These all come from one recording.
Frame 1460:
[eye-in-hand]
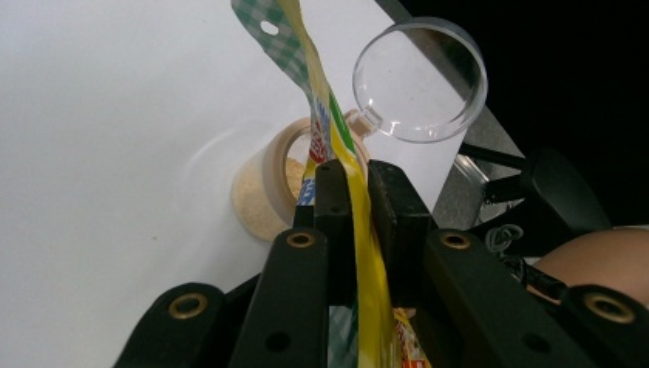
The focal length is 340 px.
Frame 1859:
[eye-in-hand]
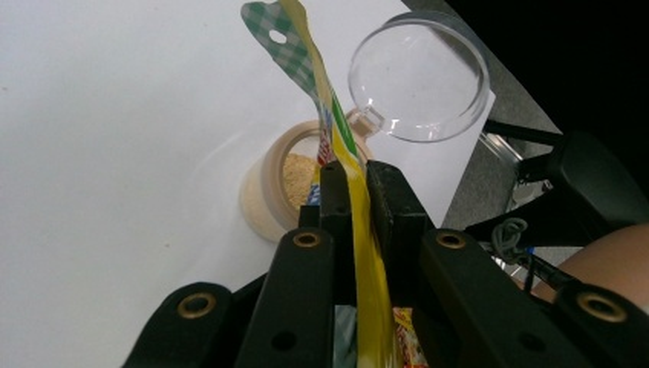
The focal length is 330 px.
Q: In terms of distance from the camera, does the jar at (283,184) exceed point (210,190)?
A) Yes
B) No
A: B
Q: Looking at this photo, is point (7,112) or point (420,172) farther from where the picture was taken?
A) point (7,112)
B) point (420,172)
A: B
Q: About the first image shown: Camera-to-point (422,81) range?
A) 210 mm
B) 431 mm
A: A
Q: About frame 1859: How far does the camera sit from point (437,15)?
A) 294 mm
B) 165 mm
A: B
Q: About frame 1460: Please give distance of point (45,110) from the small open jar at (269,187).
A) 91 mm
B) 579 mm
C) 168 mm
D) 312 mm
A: C
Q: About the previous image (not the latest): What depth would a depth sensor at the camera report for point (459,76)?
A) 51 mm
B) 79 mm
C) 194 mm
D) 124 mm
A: C
